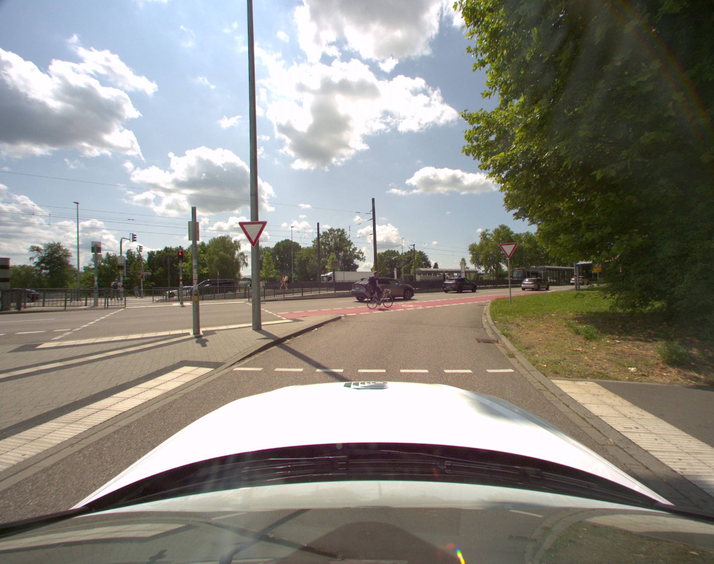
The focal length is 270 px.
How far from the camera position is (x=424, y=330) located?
8076 millimetres

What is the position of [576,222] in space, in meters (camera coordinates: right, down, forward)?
(6.25, -1.66, 7.80)

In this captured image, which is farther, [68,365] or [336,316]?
[336,316]

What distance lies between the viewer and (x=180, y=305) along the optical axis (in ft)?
51.6

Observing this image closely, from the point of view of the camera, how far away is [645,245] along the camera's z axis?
242 inches

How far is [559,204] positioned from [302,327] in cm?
1030

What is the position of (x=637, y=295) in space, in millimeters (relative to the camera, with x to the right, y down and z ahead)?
(6622, 356, 6420)

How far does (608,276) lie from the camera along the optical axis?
6911mm

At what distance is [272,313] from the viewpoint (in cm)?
1201

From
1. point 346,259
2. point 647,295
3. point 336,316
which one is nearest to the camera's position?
point 647,295

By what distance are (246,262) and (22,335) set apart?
6789 centimetres

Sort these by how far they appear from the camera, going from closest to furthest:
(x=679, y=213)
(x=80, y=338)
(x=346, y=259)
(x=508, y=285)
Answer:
(x=679, y=213) → (x=80, y=338) → (x=508, y=285) → (x=346, y=259)

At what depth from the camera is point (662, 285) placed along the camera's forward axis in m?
5.62

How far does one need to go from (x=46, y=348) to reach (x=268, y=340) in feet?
16.2

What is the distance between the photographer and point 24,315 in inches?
457

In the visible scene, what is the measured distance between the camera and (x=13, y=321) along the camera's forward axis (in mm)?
10016

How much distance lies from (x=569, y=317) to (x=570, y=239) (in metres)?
2.31

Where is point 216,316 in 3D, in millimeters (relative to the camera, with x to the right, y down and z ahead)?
(-6009, 1484, 11025)

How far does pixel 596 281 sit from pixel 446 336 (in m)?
4.15

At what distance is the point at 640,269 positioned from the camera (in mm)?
5994

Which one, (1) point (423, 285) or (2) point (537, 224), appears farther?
(2) point (537, 224)

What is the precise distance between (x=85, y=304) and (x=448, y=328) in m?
17.5

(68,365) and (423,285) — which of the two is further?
(423,285)
